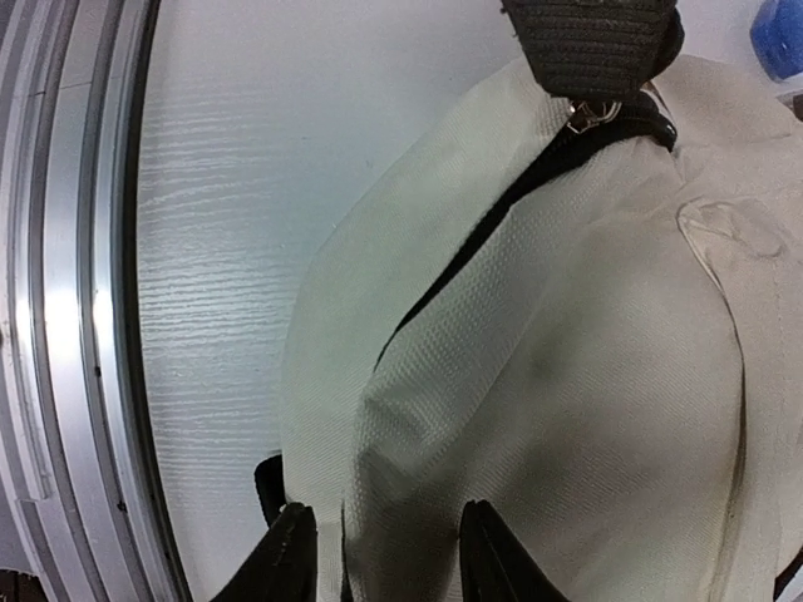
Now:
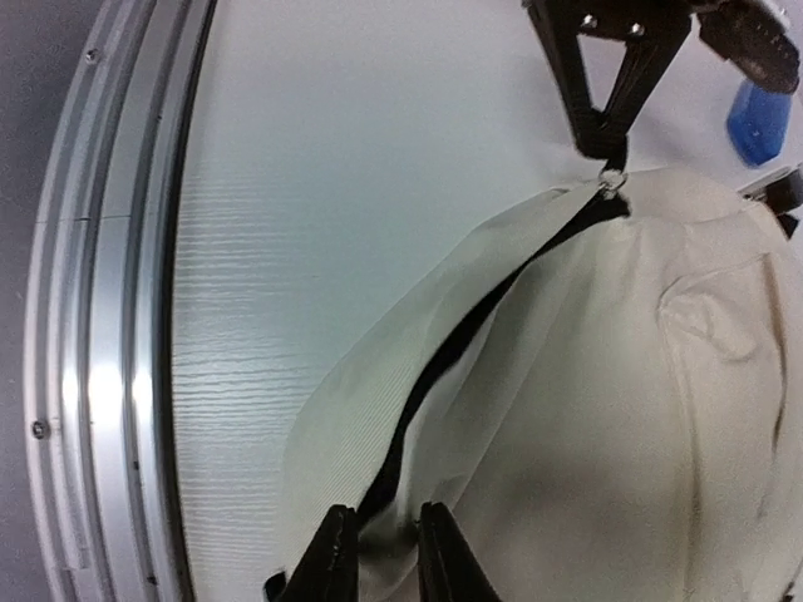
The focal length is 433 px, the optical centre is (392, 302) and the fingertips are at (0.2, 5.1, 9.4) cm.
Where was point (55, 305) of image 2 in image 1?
[6, 192]
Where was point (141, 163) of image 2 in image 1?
[106, 26]
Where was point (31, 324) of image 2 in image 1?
out of view
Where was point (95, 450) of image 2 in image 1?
[52, 362]
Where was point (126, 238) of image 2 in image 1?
[85, 109]
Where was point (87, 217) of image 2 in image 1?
[43, 91]
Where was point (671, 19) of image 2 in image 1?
out of view
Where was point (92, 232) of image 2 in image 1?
[48, 107]
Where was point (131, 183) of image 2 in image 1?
[94, 45]
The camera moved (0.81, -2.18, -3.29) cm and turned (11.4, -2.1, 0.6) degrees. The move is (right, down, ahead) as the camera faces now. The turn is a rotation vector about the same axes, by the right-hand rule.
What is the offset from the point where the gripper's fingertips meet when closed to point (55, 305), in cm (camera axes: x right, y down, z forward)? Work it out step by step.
Same point in image 1: (6, 192)
Lens distortion: too large to triangulate
Depth ≈ 19.3 cm
Right of the camera ≈ -19.0 cm
Down from the camera ≈ 0.2 cm
From the fingertips = (right, down, depth) − fingertips = (-19.0, 0.2, 19.3) − (0.2, 5.1, 9.4) = (-19.2, -4.9, 9.9) cm
Is that point where the fingertips would close? no
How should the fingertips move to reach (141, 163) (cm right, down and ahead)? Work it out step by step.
Same point in image 1: (106, 26)
Lens distortion: too large to triangulate
Depth ≈ 21.6 cm
Right of the camera ≈ -14.7 cm
Down from the camera ≈ -8.1 cm
From the fingertips = (right, down, depth) − fingertips = (-14.7, -8.1, 21.6) − (0.2, 5.1, 9.4) = (-14.9, -13.2, 12.2) cm
Is that point where the fingertips would close? no
